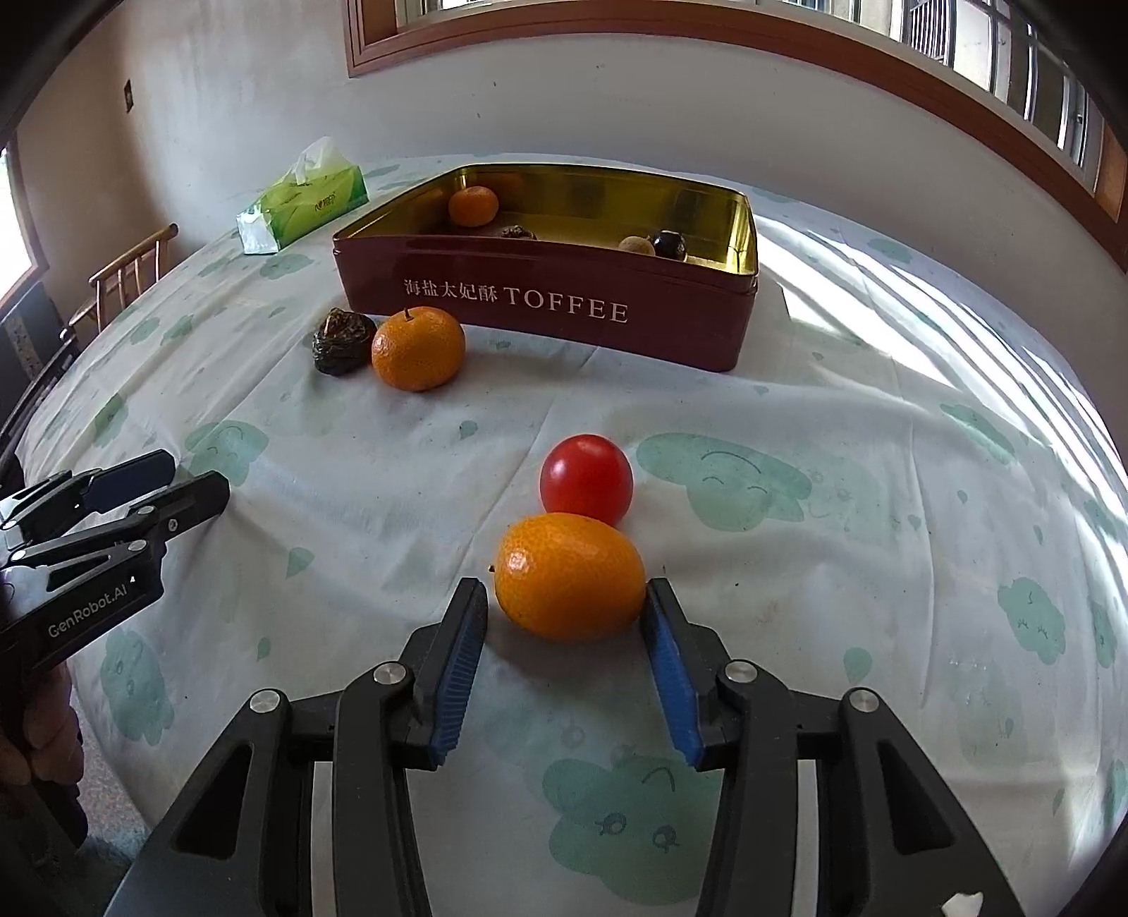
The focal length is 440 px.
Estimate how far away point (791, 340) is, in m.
0.215
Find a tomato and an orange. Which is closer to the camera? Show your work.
Tomato: pixel (585, 472), depth ~ 12.6 cm
Orange: pixel (569, 578), depth ~ 10.2 cm
Depths: 10.2 < 12.6
Closer: orange
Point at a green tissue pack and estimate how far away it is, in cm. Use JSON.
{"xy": [323, 186], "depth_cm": 33.9}
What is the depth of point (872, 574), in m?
0.128
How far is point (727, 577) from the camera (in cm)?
13.2
